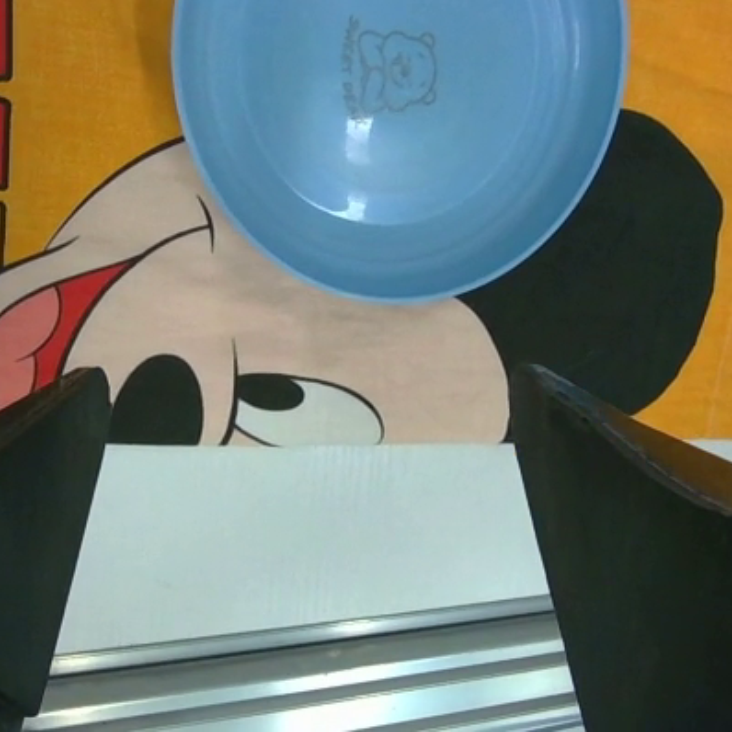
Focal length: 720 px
1. Judged from the camera's view, is the sentence 'the black ear @ (606,308) is not on the gripper's left' false or true?
True.
2. After exchanging the two side halves of this picture, would the right half contain the black ear @ (606,308)?
No.
